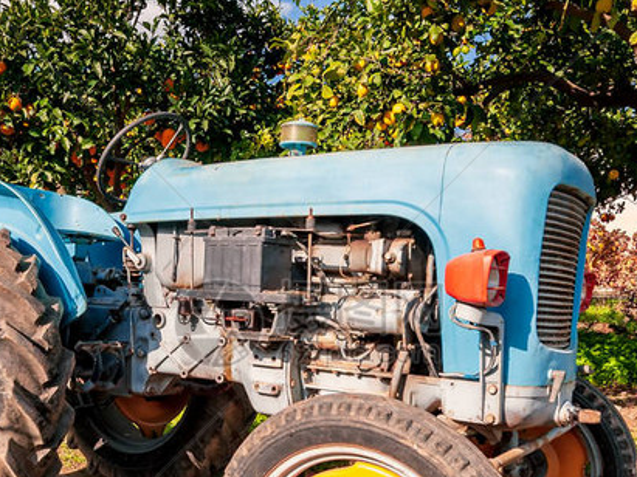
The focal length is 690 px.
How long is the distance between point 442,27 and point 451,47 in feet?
1.73

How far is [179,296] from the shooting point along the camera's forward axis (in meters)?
3.26

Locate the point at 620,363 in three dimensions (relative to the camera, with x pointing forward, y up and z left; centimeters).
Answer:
(887, -163, -390)

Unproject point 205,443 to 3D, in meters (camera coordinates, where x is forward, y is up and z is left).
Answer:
(3.99, -1.22, 0.67)

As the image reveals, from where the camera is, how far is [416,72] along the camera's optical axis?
19.0 ft

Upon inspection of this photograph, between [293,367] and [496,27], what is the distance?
465 centimetres

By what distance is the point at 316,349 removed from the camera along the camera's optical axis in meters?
2.98

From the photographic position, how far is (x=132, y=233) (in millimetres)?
3717

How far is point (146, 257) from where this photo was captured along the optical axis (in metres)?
3.51

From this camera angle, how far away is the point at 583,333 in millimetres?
12331

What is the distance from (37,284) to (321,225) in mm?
1355

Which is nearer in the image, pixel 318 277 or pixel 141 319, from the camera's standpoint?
pixel 318 277

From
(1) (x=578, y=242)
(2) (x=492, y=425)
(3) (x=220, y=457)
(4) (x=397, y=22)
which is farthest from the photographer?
(4) (x=397, y=22)

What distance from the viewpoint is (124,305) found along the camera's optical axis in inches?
141

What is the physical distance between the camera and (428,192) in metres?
2.70

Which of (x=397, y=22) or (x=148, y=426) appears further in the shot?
(x=397, y=22)

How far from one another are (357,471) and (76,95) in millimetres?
4904

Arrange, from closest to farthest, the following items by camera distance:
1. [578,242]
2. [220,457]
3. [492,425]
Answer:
1. [492,425]
2. [578,242]
3. [220,457]

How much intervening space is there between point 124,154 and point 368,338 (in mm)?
4217

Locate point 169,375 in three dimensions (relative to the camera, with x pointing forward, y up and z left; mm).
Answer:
(3469, -704, 760)

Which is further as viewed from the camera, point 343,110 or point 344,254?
point 343,110

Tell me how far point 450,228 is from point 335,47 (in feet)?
11.9

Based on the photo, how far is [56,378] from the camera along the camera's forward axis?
301 centimetres
